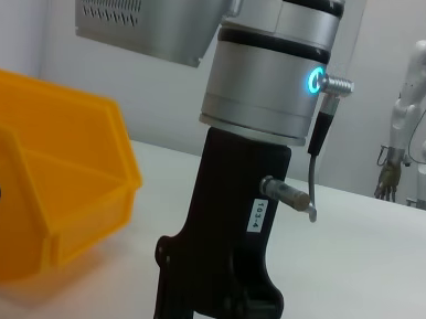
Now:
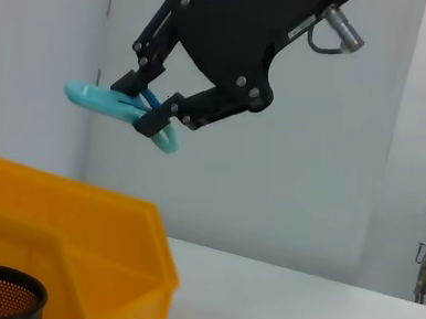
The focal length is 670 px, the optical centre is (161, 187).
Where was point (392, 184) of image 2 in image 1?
[357, 88]
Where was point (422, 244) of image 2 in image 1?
[383, 147]
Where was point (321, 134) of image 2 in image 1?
hidden
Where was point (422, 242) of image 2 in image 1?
[384, 145]
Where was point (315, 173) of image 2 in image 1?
hidden
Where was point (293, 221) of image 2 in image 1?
hidden
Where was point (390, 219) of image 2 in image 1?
[353, 122]
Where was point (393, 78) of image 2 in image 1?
out of view
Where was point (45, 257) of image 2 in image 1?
out of view
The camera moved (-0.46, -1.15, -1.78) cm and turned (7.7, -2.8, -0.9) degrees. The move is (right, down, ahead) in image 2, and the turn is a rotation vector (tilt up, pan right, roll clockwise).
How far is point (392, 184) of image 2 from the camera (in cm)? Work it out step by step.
Same point in image 1: (357, 88)
Lens distortion: small
Corrected for the turn = (357, 88) rotated by (-7.7, 2.8, 0.9) degrees = (392, 181)
Disparity in y = 181 - 184 = -3 px, too small to triangulate
Depth ≈ 255.6 cm
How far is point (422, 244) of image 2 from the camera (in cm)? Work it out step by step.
Same point in image 1: (383, 147)
Lens distortion: small
Corrected for the turn = (383, 147) rotated by (-7.7, 2.8, 0.9) degrees = (420, 241)
Disparity in y = 241 - 244 = -3 px, too small to triangulate
Depth ≈ 246.8 cm
